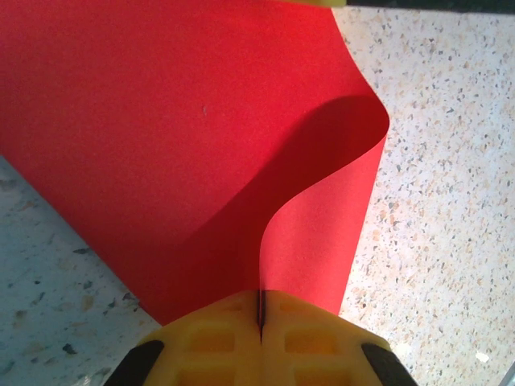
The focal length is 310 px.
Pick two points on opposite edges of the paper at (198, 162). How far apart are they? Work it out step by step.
Actual size ≈ 11.2 cm
Edges: (10, 162), (378, 162)
Apparent size = 378 - 10 = 368 px
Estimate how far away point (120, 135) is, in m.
0.074
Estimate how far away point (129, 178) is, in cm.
7.7
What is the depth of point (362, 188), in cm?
11.7
